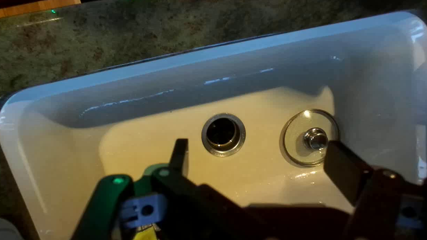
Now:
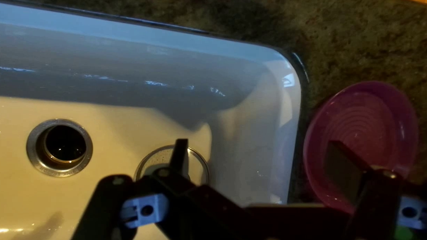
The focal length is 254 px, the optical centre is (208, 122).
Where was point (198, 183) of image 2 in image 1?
[329, 136]
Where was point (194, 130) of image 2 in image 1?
[317, 94]
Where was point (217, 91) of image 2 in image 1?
[335, 57]
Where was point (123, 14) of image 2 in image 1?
[300, 26]
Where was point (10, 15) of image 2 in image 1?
[227, 52]
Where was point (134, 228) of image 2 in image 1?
on the gripper
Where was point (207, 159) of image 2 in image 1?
[333, 115]
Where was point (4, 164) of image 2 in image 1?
[191, 155]
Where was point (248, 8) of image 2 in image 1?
out of view
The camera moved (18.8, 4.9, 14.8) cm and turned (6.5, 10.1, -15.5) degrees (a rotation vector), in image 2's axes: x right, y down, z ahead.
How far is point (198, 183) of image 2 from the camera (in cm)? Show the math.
Same point in image 1: (329, 136)
Lens distortion: small
Without the rotation = (329, 136) rotated by (-6.5, -10.1, 15.5) degrees = (269, 188)
Parallax in x = 269 - 198 = 71 px
Pixels from centre = 269 - 208 = 61 px
Depth = (focal length * move right - pixels from centre * move ahead) / parallax = (254 * 18.8 - 61 * 14.8) / 71 = (4775.2 - 902.8) / 71 = 3872.4 / 71 = 54.5 cm
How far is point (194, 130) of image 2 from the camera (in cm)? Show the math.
Same point in image 1: (317, 94)
Lens distortion: small
Without the rotation = (317, 94) rotated by (-6.5, -10.1, 15.5) degrees = (267, 146)
Parallax in x = 267 - 194 = 73 px
Pixels from centre = 267 - 208 = 59 px
Depth = (focal length * move right - pixels from centre * move ahead) / parallax = (254 * 18.8 - 59 * 14.8) / 73 = (4775.2 - 873.2) / 73 = 3902 / 73 = 53.5 cm
